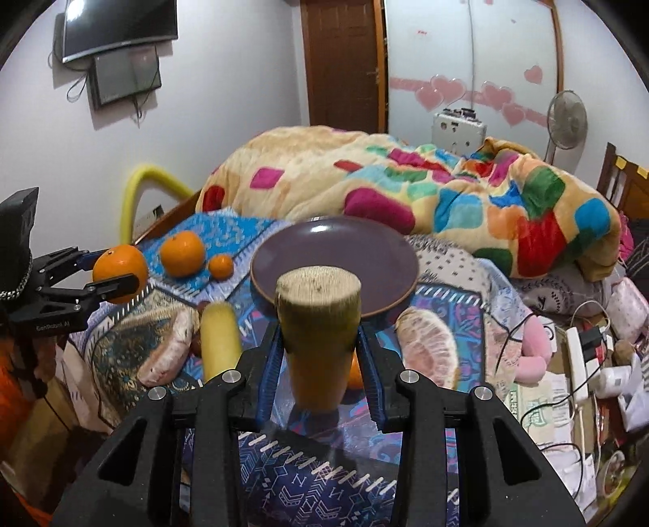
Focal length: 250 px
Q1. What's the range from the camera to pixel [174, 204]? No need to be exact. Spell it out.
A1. one hundred thirty-four centimetres

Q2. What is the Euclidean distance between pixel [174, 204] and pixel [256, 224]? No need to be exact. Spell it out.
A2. one hundred twenty-six centimetres

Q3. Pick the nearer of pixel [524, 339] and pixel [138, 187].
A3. pixel [524, 339]

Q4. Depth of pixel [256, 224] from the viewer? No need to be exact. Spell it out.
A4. forty-one centimetres

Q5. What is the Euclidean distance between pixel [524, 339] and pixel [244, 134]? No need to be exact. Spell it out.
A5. two hundred twelve centimetres

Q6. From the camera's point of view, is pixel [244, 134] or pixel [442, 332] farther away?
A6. pixel [244, 134]

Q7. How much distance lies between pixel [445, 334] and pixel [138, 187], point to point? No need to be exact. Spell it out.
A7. one hundred forty-five centimetres

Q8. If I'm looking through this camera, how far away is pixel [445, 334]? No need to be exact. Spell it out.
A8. nineteen centimetres

